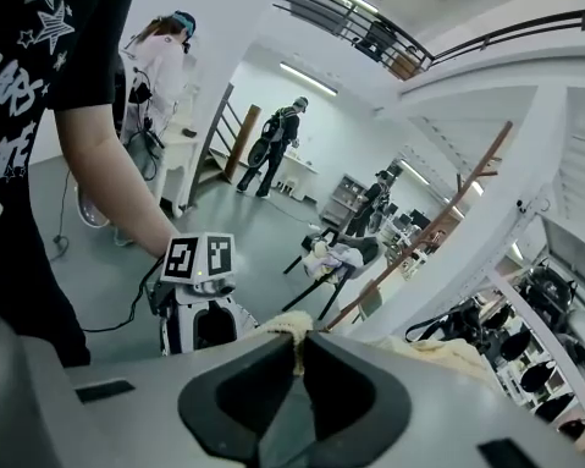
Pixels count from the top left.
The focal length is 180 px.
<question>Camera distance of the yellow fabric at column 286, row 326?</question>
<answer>11 cm</answer>
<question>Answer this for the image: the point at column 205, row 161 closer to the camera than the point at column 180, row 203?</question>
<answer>no</answer>
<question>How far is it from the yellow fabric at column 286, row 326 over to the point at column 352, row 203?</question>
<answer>475 cm</answer>
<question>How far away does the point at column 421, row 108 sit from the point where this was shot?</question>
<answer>192 cm</answer>
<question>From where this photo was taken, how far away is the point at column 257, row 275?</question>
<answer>160 cm</answer>
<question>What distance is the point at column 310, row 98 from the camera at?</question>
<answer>357 cm</answer>
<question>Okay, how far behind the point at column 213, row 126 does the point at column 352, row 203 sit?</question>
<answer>301 cm</answer>
